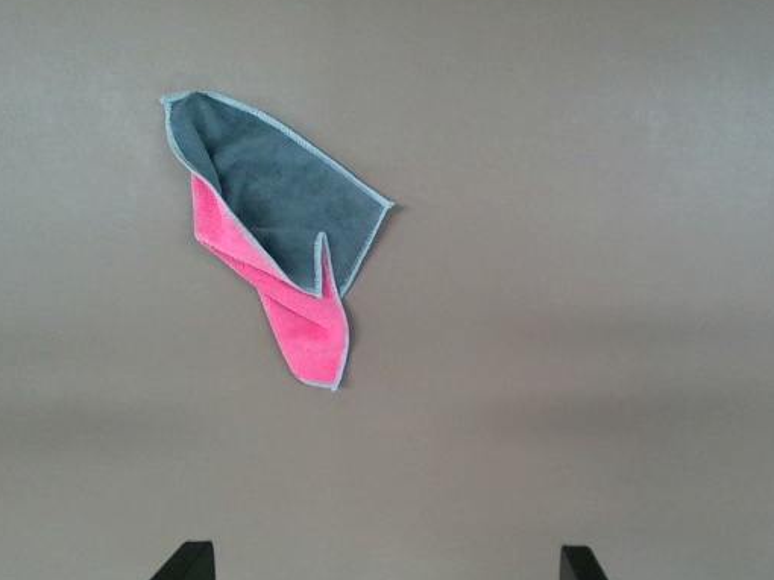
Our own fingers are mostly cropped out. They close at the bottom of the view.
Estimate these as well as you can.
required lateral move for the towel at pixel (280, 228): Left.
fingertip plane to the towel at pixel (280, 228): 39.6 centimeters.
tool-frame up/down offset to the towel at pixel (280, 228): 12.2 centimeters up.
